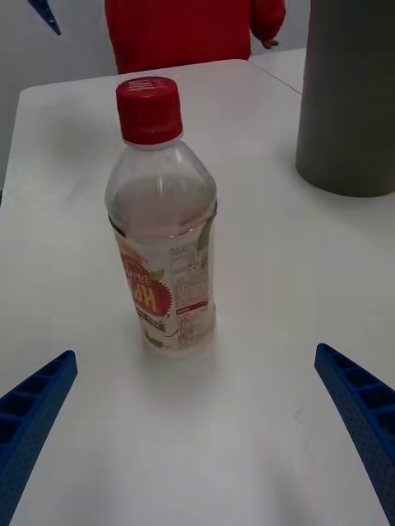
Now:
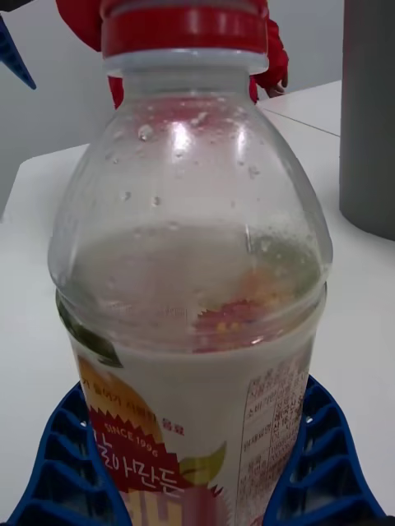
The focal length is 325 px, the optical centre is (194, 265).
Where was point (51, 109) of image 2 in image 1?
[45, 35]
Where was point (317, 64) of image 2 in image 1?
hidden
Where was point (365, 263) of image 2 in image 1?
[302, 206]
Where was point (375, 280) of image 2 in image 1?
[305, 218]
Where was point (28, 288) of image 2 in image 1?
[43, 202]
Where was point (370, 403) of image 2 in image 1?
[279, 288]
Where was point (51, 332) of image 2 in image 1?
[65, 234]
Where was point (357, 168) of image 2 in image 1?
[307, 132]
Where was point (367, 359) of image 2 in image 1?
[285, 265]
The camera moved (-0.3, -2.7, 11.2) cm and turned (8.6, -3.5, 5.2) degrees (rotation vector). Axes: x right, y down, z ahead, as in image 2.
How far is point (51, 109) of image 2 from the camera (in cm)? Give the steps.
In image 1: (45, 35)
Lens distortion: too large to triangulate
Depth by eye ≈ 113.0 cm
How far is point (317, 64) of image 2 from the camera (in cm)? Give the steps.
In image 1: hidden, so can't triangulate
Depth by eye ≈ 141.9 cm
